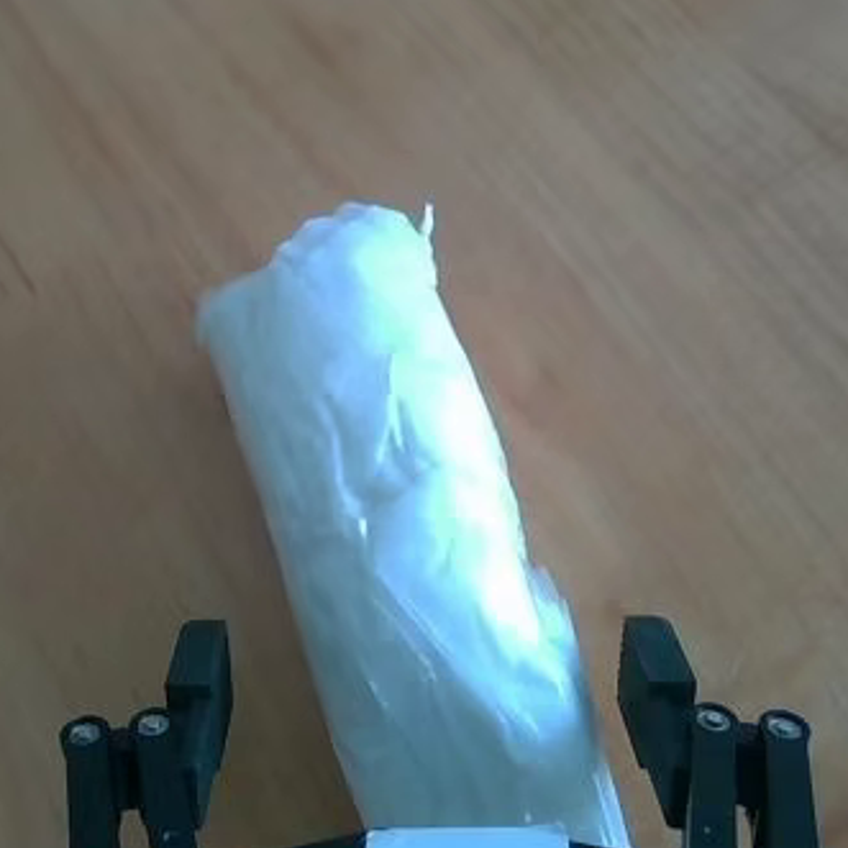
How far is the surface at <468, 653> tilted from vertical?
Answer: approximately 74°
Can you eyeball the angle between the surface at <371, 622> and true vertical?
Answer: approximately 63°
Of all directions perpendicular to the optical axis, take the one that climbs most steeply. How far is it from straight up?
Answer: approximately 68°
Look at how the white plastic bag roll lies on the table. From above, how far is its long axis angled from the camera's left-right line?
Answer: approximately 72°
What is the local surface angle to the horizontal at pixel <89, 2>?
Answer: approximately 0°
